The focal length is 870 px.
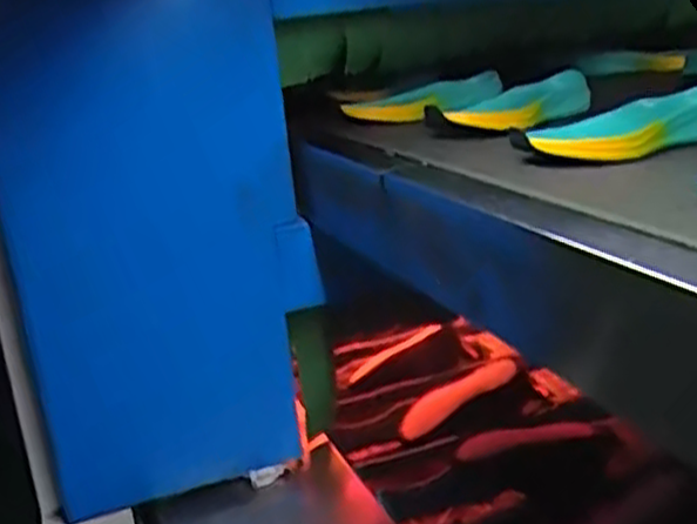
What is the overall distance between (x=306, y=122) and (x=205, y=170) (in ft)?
0.540

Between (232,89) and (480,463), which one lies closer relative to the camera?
(232,89)

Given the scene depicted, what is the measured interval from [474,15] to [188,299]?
609 mm

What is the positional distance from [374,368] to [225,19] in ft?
2.361

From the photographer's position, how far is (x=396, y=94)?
1.131 meters

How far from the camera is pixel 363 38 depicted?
1052 mm

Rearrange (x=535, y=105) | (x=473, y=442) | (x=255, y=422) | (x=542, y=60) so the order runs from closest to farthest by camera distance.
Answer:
(x=535, y=105) → (x=473, y=442) → (x=542, y=60) → (x=255, y=422)

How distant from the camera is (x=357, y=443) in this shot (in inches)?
50.84

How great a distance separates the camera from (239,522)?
3.474 feet

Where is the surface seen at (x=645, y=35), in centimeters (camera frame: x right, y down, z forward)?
(48.3, -36.6, 139.2)

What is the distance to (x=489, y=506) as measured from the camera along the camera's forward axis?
1.176m

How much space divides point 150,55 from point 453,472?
648 mm

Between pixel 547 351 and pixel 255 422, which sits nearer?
pixel 547 351

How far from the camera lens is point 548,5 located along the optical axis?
1226 millimetres

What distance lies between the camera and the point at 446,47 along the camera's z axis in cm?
113.4

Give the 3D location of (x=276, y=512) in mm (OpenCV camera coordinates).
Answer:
(-87, 302, 1054)

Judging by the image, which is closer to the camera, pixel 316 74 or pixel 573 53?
pixel 316 74

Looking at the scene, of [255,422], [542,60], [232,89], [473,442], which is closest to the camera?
[232,89]

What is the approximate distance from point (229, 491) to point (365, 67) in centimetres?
55.7

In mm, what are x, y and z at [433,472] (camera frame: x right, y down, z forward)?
(113, 279, 1152)

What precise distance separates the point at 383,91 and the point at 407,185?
1.190ft

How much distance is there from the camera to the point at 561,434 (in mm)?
1167

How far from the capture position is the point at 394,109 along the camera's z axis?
1.122 metres
